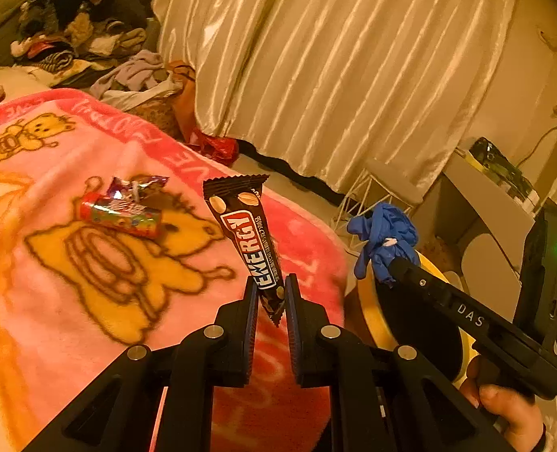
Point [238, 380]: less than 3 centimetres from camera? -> nope
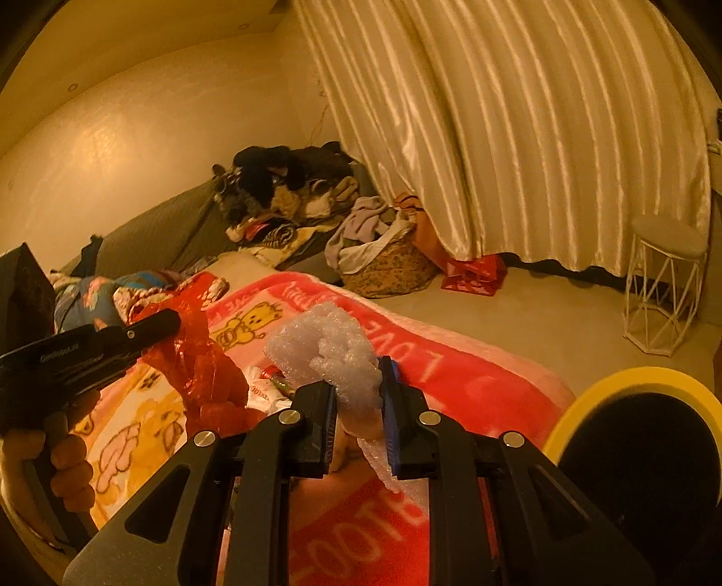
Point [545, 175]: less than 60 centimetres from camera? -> nope
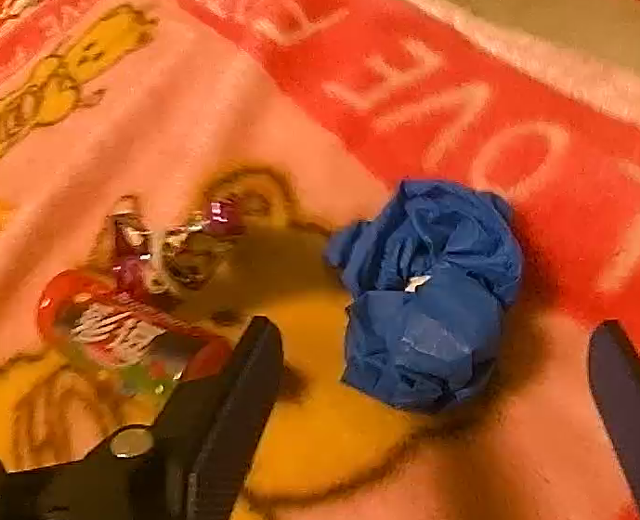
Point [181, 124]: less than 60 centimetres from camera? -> yep
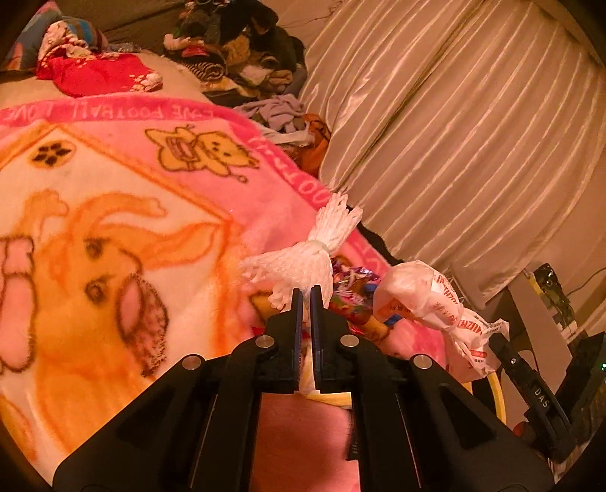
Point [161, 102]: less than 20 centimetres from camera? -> nope
